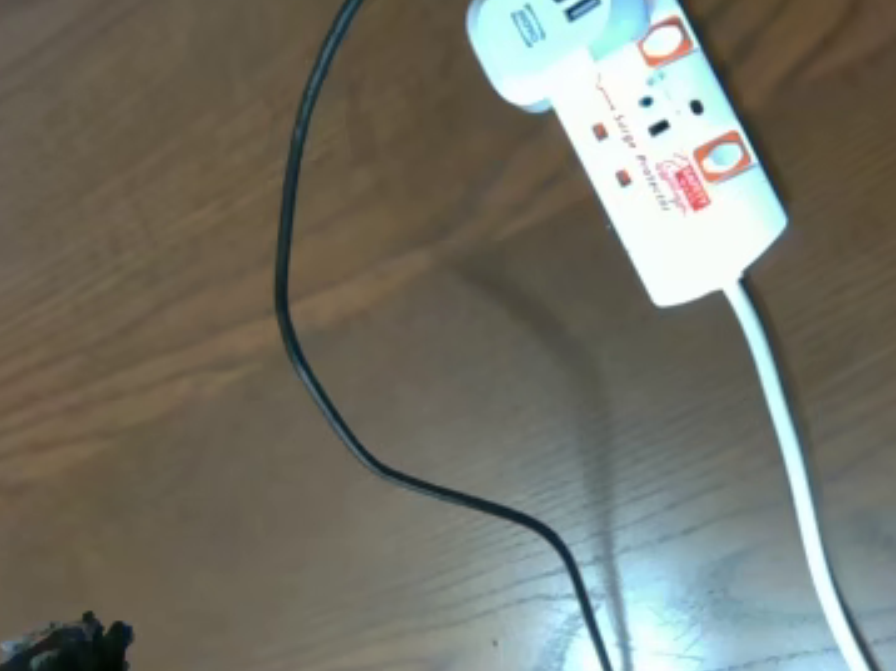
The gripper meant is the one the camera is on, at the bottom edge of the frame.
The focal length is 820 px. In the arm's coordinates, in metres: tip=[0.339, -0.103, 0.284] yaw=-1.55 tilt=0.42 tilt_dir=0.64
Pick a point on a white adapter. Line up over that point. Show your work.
White adapter: pixel (599, 58)
Going straight down, the gripper lands at: (657, 386)
Offset right in the image ≈ -0.023 m
Offset up in the image ≈ 0.136 m
Image right, in the arm's axes = (cos(yaw), sin(yaw)) = (cos(-1.55), sin(-1.55)) = (0.021, -1.000)
Image up, in the arm's axes = (-sin(yaw), cos(yaw)) = (1.000, 0.021)
Move = offset right × image right + offset up × image up = -0.023 × (0.021, -1.000) + 0.136 × (1.000, 0.021) = (0.136, 0.026) m
New position = tip + move = (0.339, -0.103) + (0.136, 0.026) = (0.475, -0.077) m
Length of the move = √(0.136² + 0.026²) = 0.138 m
Lined up before moving (within 0.02 m)? 0.138 ≥ 0.02, so no
